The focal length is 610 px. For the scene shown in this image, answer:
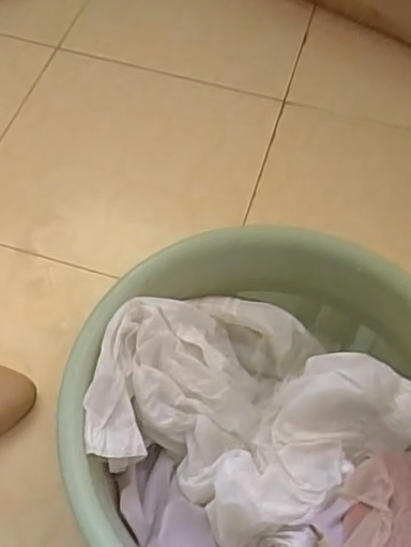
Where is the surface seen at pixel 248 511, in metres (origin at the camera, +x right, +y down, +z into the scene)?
(0.029, 0.160, 0.408)

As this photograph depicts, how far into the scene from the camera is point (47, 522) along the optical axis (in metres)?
0.485

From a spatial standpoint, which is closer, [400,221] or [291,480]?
[291,480]

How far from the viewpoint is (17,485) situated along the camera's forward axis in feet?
1.644

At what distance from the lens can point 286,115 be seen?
75.5cm

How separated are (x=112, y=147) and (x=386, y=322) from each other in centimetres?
40.3

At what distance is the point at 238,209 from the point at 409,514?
0.365 metres

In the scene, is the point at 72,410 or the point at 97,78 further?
the point at 97,78

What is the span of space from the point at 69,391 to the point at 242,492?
5.44 inches

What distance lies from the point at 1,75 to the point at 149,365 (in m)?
0.506

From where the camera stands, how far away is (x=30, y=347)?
572 mm

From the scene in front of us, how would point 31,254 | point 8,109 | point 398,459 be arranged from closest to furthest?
point 398,459 → point 31,254 → point 8,109

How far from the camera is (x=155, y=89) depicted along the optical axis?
0.791 meters

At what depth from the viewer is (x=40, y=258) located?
0.629m

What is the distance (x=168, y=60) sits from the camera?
807 mm

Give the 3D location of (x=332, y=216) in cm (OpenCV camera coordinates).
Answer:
(14.1, -6.3, 69.2)

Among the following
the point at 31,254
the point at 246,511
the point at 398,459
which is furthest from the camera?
the point at 31,254

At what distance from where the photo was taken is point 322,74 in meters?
0.820

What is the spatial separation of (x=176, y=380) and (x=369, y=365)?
0.480 feet

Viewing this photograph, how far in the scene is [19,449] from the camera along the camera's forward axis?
52.3 cm

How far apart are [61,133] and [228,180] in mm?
222

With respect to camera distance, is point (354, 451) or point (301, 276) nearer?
point (354, 451)

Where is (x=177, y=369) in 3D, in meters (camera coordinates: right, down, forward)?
(-0.022, 0.074, 0.468)
